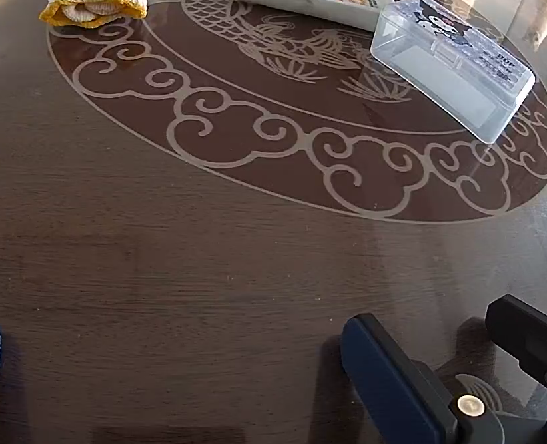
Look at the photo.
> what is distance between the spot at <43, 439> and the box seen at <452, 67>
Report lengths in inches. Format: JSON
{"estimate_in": 8.9}
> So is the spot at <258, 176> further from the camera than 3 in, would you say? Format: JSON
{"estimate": true}
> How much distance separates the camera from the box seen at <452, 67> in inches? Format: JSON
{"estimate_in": 7.3}
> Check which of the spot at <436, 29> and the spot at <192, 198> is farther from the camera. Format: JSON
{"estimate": "spot at <436, 29>"}
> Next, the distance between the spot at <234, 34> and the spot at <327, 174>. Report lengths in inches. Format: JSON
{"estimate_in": 4.0}
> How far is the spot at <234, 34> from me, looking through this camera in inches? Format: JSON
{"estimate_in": 8.1}
